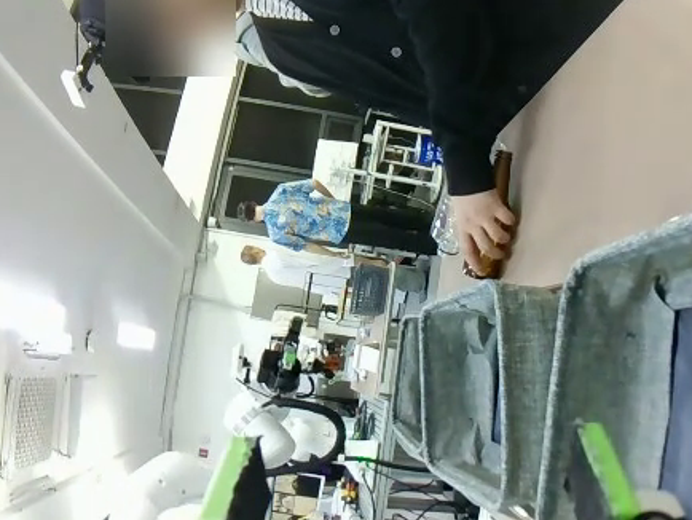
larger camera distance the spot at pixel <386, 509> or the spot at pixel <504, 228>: the spot at pixel <386, 509>
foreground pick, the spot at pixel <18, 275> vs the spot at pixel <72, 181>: the spot at pixel <18, 275>
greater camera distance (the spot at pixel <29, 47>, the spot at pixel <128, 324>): the spot at pixel <128, 324>
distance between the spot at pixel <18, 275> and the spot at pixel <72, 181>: 0.72 m
